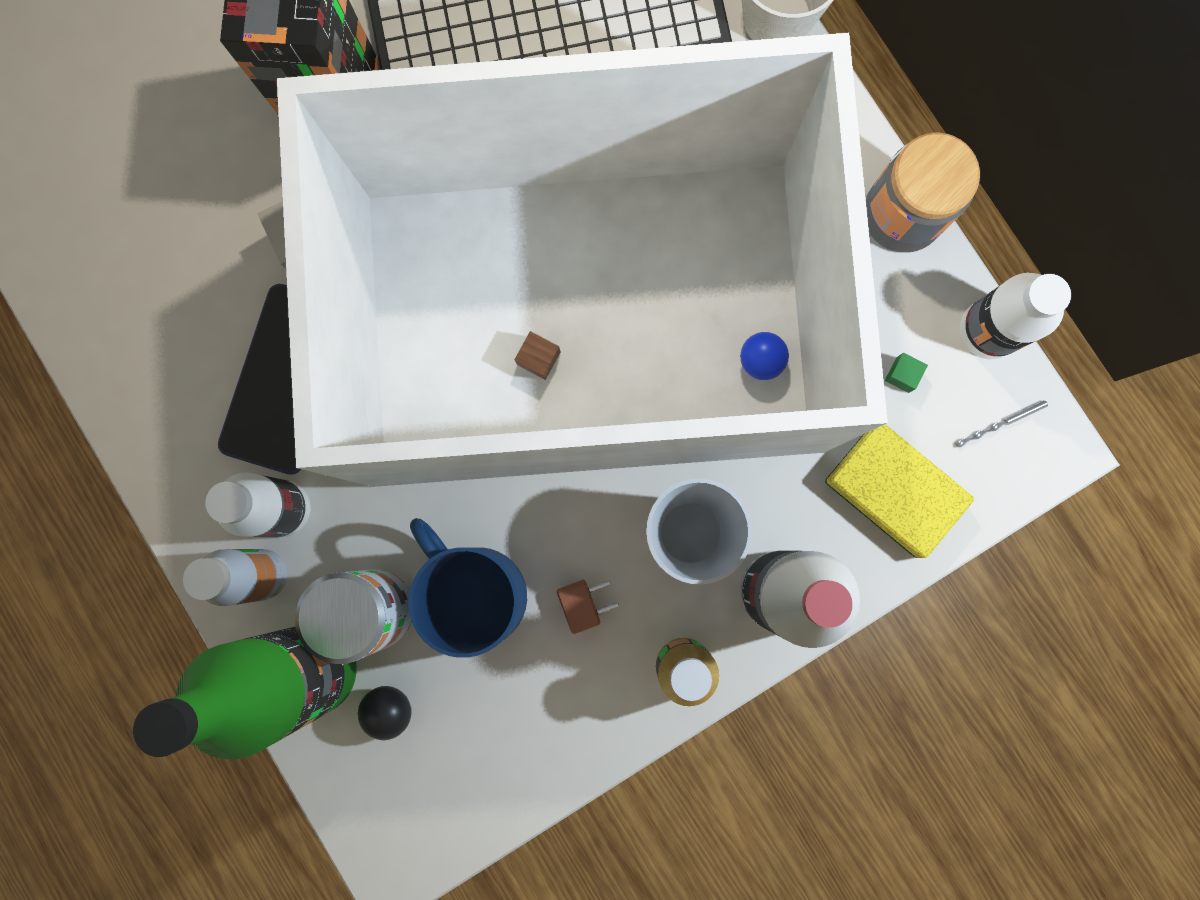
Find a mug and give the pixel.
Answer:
[464,596]

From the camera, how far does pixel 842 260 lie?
2.427 ft

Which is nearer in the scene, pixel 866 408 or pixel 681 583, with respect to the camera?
pixel 866 408

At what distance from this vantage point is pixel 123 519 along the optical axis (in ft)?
5.120

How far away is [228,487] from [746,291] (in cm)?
44.6

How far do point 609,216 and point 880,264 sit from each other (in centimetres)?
23.4

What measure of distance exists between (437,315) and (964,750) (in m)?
1.015

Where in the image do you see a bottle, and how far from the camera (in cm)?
(801,596), 72.4 cm

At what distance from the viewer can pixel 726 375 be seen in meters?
0.922

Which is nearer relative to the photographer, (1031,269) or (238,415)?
(238,415)

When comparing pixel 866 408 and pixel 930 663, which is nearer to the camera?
pixel 866 408

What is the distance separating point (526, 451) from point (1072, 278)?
42.39 inches

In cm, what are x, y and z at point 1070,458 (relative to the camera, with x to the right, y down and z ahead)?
(39.3, 0.7, 91.4)

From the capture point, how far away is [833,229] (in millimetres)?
760

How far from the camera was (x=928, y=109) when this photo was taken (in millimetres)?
1594

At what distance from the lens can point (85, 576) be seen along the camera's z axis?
1554 millimetres

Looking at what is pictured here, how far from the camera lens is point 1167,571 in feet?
5.015

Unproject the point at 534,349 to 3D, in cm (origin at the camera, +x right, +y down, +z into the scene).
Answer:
(-5.4, -8.3, 89.9)

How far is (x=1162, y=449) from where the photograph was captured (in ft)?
5.065
